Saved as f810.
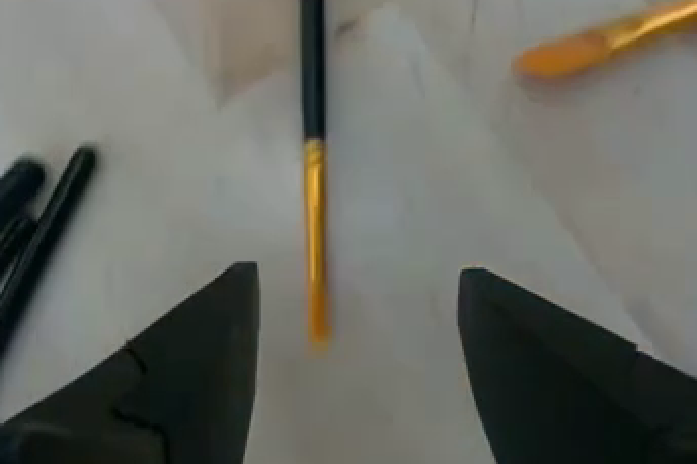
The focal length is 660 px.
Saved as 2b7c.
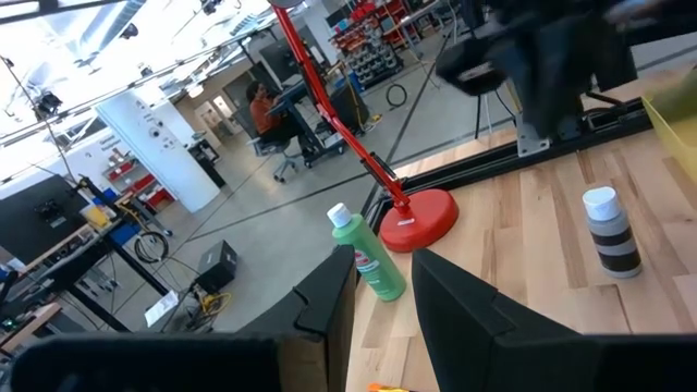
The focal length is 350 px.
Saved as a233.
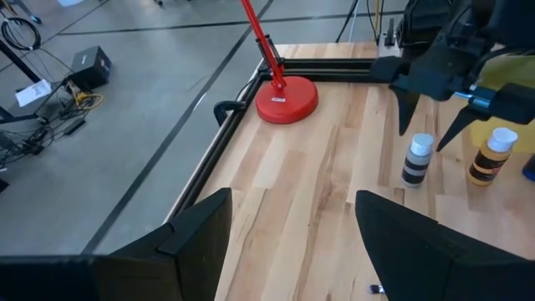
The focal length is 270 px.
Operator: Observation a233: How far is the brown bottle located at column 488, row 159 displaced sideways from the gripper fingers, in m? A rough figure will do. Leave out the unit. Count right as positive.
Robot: +0.30
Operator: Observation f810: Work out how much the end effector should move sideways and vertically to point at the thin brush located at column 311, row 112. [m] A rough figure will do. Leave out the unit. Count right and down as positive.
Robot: -0.01, -0.02
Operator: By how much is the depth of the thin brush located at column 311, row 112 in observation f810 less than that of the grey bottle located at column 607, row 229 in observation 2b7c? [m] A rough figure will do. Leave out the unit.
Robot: 0.20
